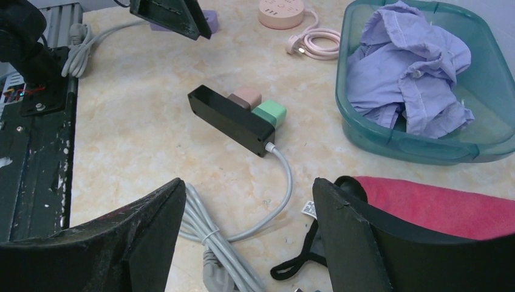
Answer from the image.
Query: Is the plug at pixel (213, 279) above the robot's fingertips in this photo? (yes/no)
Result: No.
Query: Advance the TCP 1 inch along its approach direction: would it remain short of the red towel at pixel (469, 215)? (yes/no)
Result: Yes
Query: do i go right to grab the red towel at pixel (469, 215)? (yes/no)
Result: Yes
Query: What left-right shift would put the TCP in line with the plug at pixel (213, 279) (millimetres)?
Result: Roughly 45 millimetres to the left.
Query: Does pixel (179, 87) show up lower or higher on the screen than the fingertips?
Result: Pixel (179, 87) is higher in the picture.
